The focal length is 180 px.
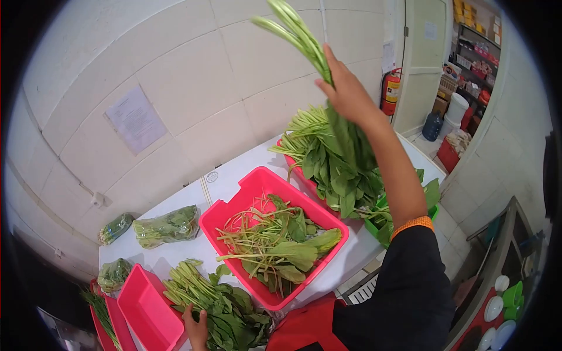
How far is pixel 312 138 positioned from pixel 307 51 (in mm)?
408

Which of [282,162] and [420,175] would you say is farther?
[282,162]

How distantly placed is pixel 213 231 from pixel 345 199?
507 mm

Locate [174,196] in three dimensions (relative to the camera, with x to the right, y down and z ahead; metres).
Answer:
(-0.654, 0.120, 0.949)

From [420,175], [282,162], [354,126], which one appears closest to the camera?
[354,126]

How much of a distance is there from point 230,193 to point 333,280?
2.018 ft

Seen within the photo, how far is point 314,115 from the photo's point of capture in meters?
0.687

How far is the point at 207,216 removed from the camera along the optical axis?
64.0 centimetres

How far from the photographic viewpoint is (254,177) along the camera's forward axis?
71.9 centimetres

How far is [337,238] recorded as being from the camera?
0.557m

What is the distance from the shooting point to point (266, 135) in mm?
1054

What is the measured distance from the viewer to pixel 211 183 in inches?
36.58

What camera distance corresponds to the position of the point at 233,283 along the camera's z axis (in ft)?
1.986

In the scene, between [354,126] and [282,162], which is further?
[282,162]

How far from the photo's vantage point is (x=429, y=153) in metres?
1.945

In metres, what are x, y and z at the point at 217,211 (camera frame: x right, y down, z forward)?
(-0.256, 0.133, 0.670)

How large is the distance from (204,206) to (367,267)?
789 mm

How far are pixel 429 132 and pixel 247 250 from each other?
2856 millimetres

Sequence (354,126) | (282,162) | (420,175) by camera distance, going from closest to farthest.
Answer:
1. (354,126)
2. (420,175)
3. (282,162)

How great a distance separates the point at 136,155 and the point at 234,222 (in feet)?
2.065

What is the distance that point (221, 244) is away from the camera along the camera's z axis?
620 mm

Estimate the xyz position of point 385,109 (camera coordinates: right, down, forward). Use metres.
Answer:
(0.972, -0.638, 1.426)
